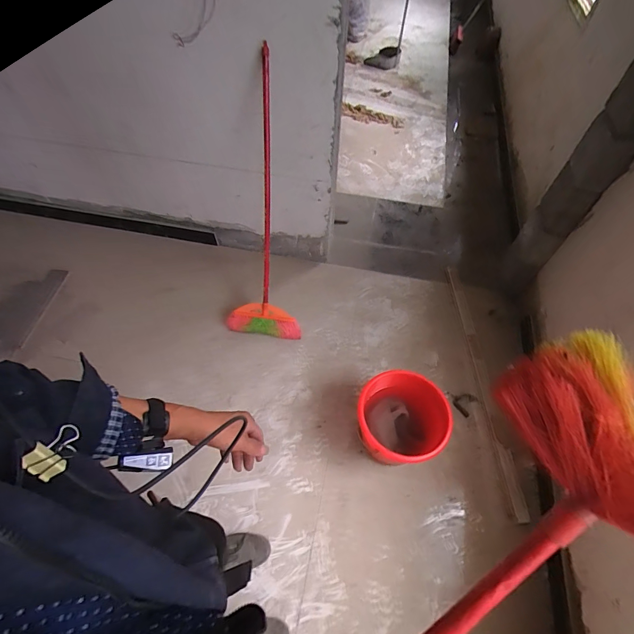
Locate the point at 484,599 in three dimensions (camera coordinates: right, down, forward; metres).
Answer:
(0.169, 0.285, 0.361)

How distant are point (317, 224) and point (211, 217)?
52.4cm

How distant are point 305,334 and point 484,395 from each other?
31.84 inches

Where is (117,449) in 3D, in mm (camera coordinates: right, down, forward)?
(-258, 171, 462)

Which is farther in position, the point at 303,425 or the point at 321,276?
the point at 321,276

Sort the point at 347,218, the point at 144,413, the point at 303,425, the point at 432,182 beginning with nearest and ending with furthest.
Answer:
the point at 144,413, the point at 303,425, the point at 347,218, the point at 432,182

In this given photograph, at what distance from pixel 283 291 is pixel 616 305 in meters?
1.27

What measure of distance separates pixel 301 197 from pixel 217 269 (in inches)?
25.20

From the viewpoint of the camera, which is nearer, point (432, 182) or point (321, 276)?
point (321, 276)

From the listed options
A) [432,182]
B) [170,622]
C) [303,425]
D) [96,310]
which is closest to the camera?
[170,622]

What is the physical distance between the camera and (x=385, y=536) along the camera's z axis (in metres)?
1.21

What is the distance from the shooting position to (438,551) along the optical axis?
1.18 metres

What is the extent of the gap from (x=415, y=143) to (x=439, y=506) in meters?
2.34

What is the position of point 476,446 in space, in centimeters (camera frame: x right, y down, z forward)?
(60.0, 48.8, 134.9)

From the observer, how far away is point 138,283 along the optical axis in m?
1.92

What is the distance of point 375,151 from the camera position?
2460 millimetres

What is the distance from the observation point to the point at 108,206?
1802 millimetres

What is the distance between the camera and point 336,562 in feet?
3.84

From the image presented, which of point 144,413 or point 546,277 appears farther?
point 546,277

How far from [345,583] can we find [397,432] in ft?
1.66

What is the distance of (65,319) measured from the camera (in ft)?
5.70

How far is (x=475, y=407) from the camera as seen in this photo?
145.4 cm

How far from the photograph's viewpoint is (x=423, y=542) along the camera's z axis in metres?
1.20
